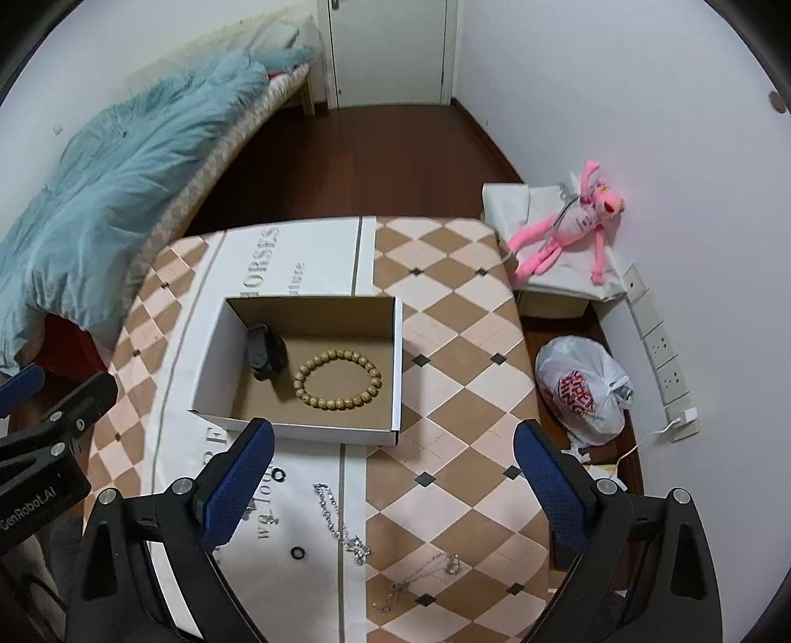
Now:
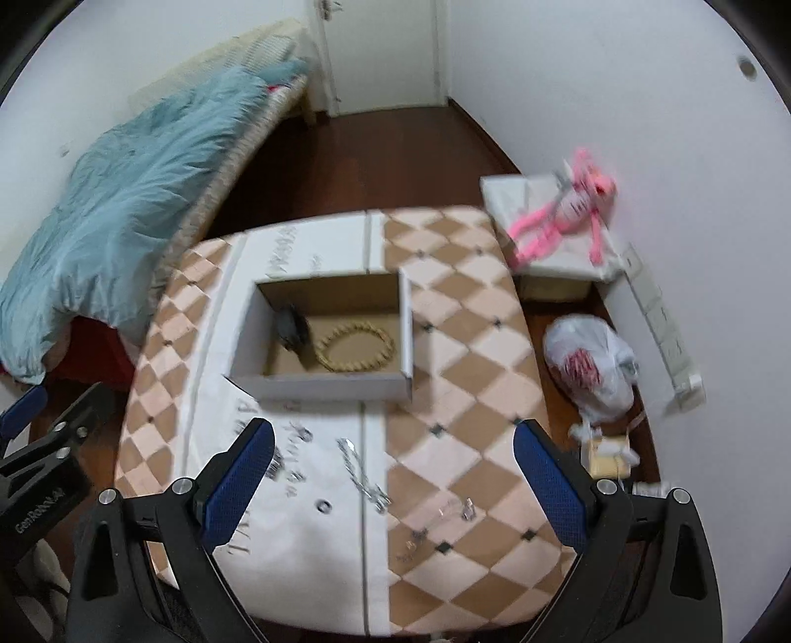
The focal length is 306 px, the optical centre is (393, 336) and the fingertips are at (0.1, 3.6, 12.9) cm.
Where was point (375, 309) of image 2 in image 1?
[362, 336]
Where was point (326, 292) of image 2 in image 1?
[307, 312]
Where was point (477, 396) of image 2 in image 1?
[471, 443]
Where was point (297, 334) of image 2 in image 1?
[269, 362]
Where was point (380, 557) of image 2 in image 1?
[358, 606]
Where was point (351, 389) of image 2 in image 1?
[330, 431]
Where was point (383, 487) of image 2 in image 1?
[362, 537]
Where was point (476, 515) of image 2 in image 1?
[461, 569]
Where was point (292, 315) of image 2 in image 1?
[265, 340]
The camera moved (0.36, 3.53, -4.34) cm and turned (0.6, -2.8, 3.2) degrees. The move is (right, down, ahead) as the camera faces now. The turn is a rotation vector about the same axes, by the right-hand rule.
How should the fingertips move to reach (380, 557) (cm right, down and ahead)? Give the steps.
Same point in image 1: (358, 606)
Lens distortion: too large to triangulate
Depth by eye ≈ 23.1 cm
Right of the camera ≈ -1.2 cm
Down from the camera ≈ 20.6 cm
From the fingertips = (right, down, depth) - fingertips = (-1.2, 20.6, 23.1) - (0.1, 3.6, 12.9) = (-1.3, 17.0, 10.2) cm
Between the fingers? no
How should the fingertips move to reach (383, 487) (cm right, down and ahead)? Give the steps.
Same point in image 1: (362, 537)
Lens distortion: too large to triangulate
Depth by eye ≈ 26.7 cm
Right of the camera ≈ -0.9 cm
Down from the camera ≈ 14.4 cm
From the fingertips = (right, down, depth) - fingertips = (-0.9, 14.4, 26.7) - (0.1, 3.6, 12.9) = (-1.0, 10.8, 13.8) cm
Between the fingers? no
